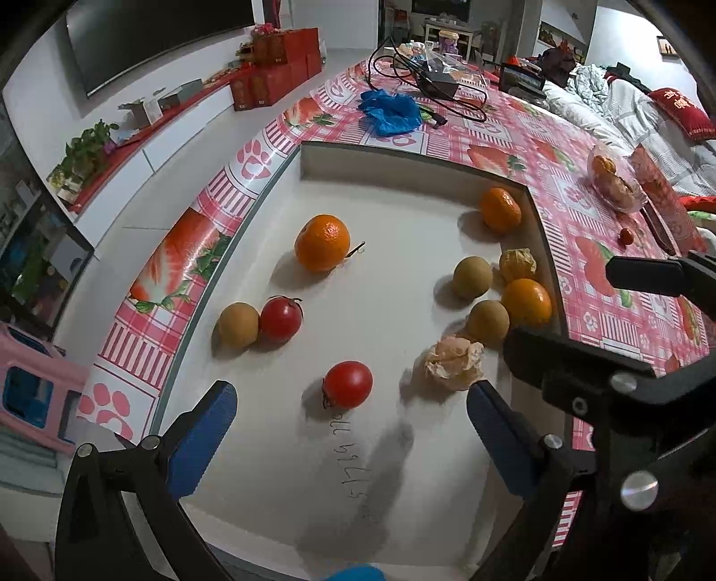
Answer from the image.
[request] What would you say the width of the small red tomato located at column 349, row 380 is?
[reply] About 23 millimeters.
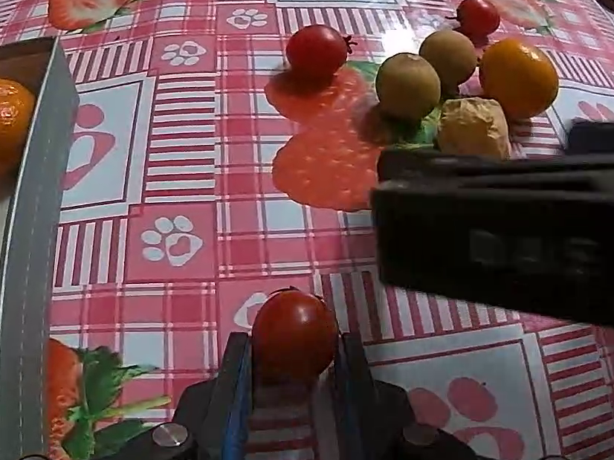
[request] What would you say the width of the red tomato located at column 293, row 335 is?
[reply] About 21 millimeters.
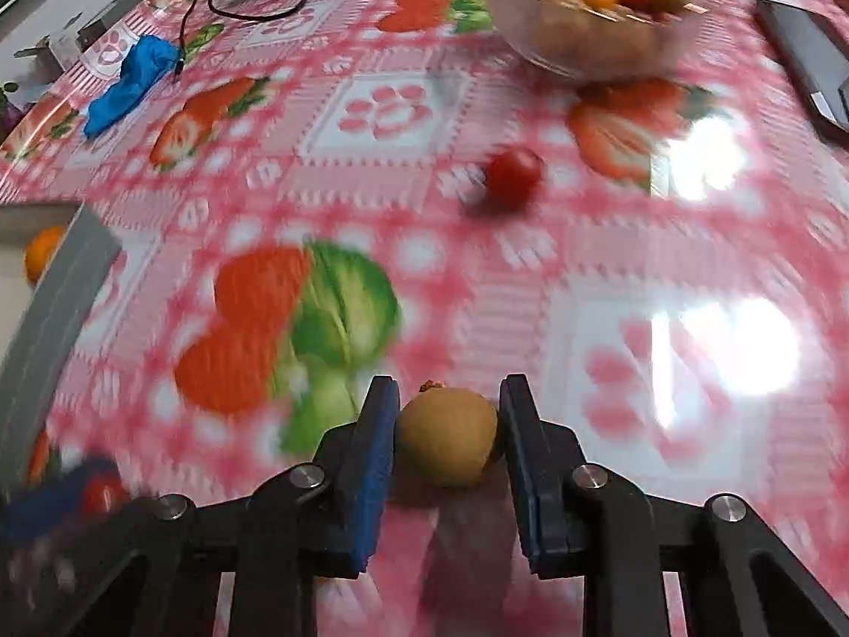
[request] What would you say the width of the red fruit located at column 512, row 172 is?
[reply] About 19 millimeters.
